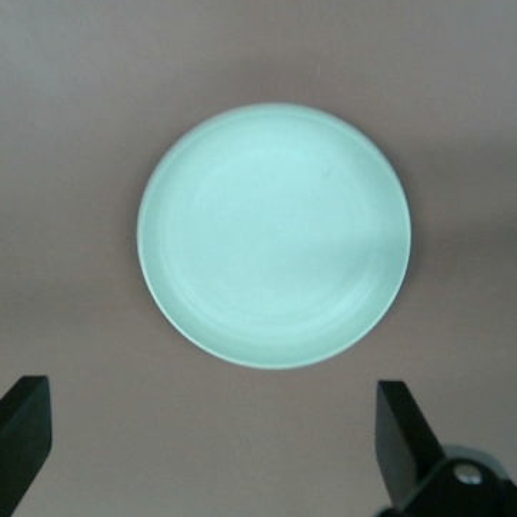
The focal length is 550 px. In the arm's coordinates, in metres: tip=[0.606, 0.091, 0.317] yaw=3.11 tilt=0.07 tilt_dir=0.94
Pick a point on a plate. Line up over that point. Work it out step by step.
Plate: at (274, 216)
Where the gripper would land: (253, 194)
Error right in the image ≈ 0.018 m
Error up in the image ≈ -0.019 m
Image right, in the arm's axes = (cos(yaw), sin(yaw)) = (cos(3.11), sin(3.11)) = (-1.000, 0.032)
Image up, in the arm's axes = (-sin(yaw), cos(yaw)) = (-0.032, -1.000)
Move = error right × image right + error up × image up = 0.018 × (-1.000, 0.032) + (-0.019) × (-0.032, -1.000) = (-0.017, 0.020) m
New position = tip + move = (0.606, 0.091) + (-0.017, 0.020) = (0.589, 0.111) m
Length of the move = √((-0.017)² + 0.020²) = 0.026 m
Already lined up (within 0.02 m)? 0.026 ≥ 0.02, so no
